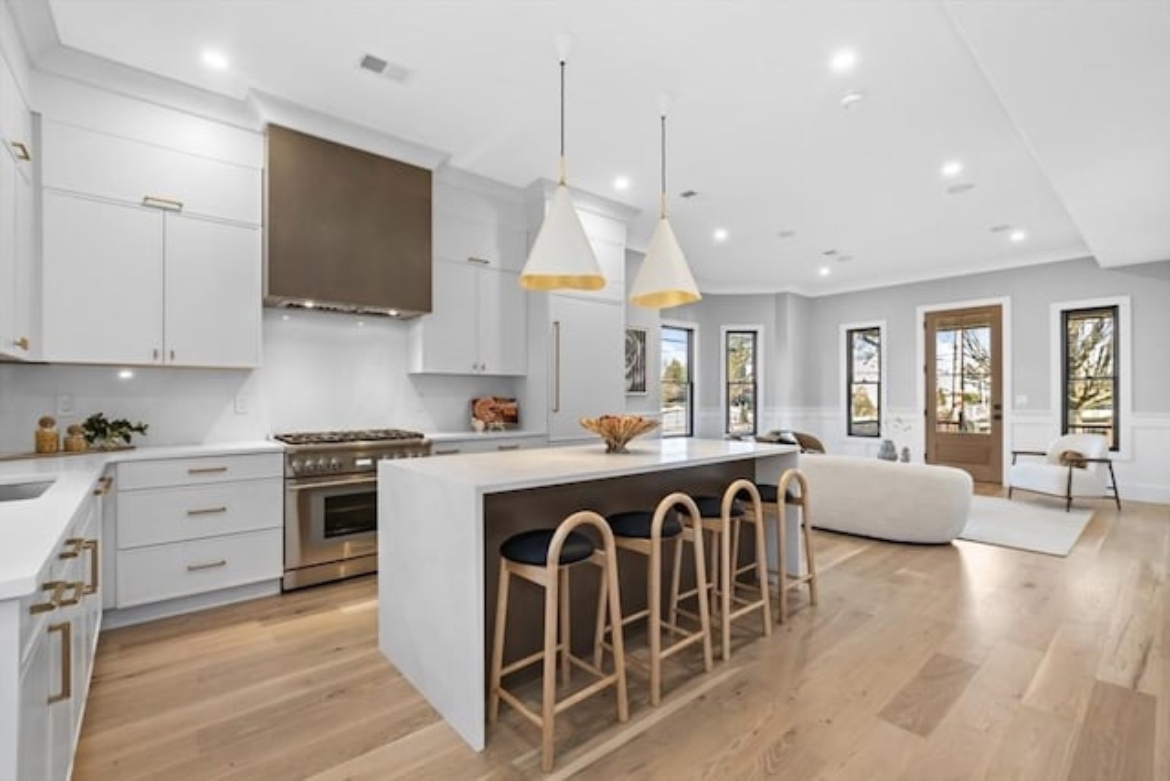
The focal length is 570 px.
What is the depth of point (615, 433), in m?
2.850
